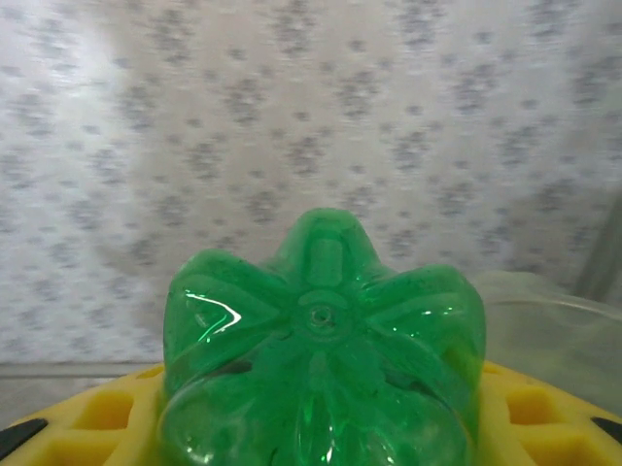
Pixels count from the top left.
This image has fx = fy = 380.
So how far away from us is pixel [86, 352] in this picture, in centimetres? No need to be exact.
65 cm
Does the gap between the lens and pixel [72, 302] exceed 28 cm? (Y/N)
Y
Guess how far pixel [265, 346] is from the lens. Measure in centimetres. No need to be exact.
7 cm
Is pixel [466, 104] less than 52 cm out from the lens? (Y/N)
Y
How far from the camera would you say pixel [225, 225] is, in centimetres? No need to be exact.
48 cm
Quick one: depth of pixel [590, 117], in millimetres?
388 mm
